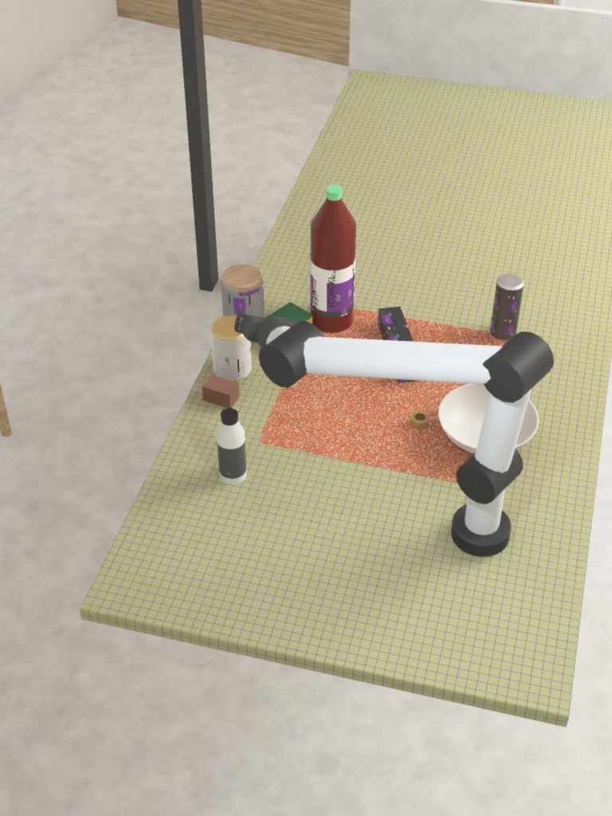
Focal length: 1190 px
- Find the depth of the bottle at (332,264).
- 2.29 m, roughly.
- Using depth, how far is the can at (506,306) from the bottle at (332,264)?
- Roughly 0.35 m in a straight line.
- Roughly how far is the block at (221,391) from the surface at (508,772) in the actual scene?
- My estimate is 1.05 m.
- Between the surface at (225,384) and the surface at (115,653), what's the distance?
- ~0.87 m
- From this vantage point, how far off is the block at (221,391)?
- About 2.22 m.
- What's the additional depth of the can at (506,306) compared with the surface at (289,384)?
- My estimate is 0.51 m.
- Going by depth from the camera, is the surface at (95,421) the nearer one relative to the surface at (225,384)?
- no
